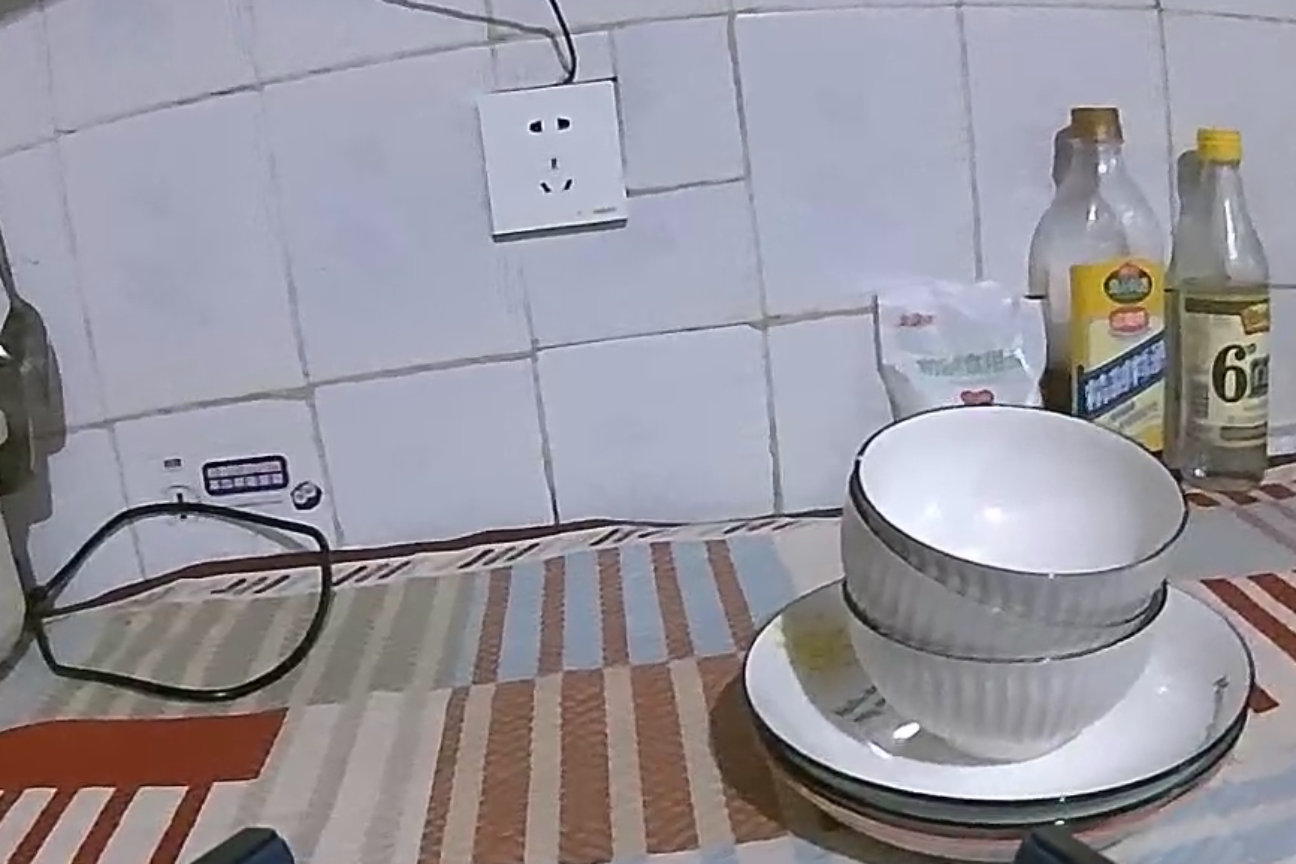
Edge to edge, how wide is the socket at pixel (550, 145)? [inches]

3.3 in wide.

